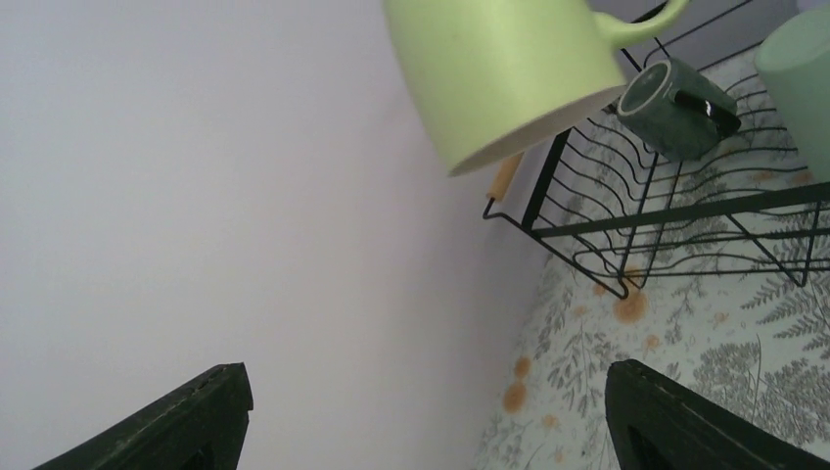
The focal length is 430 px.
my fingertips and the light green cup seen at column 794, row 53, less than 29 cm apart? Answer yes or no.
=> No.
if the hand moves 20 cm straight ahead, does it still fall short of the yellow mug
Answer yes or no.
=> No.
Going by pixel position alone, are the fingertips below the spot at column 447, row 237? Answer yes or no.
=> Yes.
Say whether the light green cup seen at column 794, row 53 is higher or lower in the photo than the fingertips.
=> Higher.
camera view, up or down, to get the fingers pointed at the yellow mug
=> up
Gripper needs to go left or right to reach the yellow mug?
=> right
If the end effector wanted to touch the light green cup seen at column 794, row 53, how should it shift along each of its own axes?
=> 26.1 cm right, 6.2 cm up, 25.4 cm forward.
